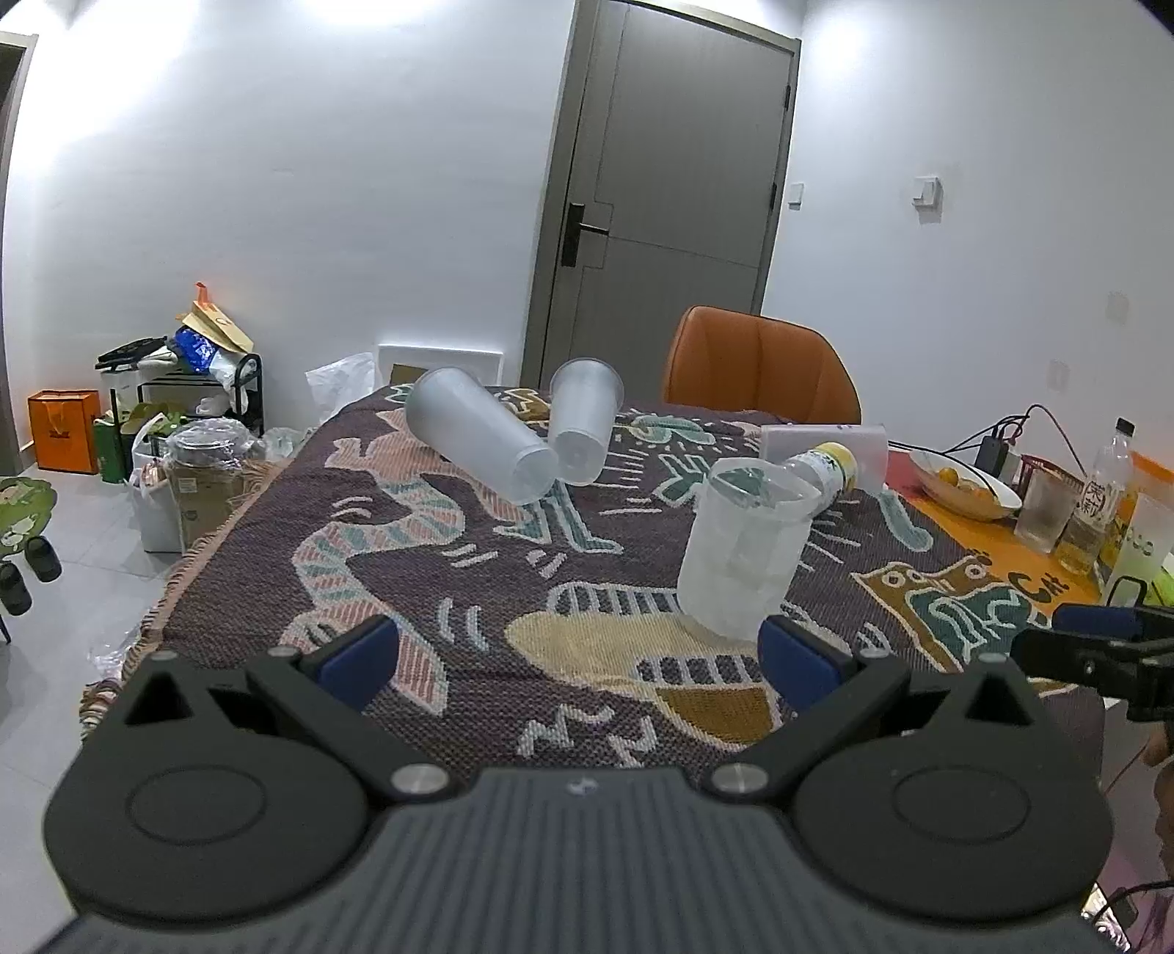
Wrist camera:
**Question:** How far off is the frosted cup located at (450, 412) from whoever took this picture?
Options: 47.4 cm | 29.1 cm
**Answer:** 47.4 cm

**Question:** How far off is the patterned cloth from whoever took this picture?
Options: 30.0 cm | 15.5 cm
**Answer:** 30.0 cm

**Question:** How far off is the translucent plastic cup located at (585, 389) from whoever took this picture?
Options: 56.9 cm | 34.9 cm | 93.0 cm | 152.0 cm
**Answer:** 56.9 cm

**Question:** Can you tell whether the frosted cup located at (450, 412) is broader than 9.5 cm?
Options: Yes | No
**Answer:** No

